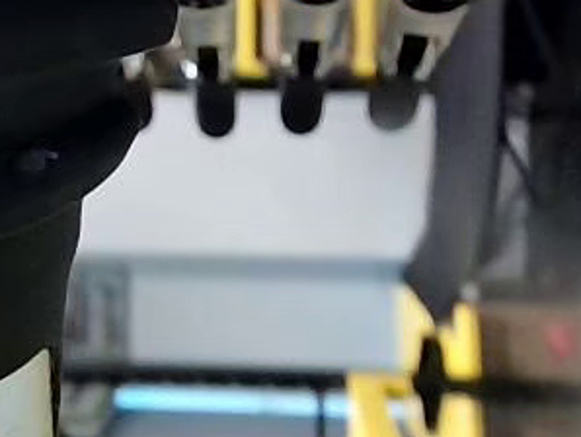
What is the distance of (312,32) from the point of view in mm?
143

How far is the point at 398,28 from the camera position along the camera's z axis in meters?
0.14

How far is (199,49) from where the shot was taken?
13.9 cm

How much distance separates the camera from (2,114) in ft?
0.17

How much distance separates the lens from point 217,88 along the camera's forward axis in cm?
14.8

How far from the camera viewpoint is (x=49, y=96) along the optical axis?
0.06 metres
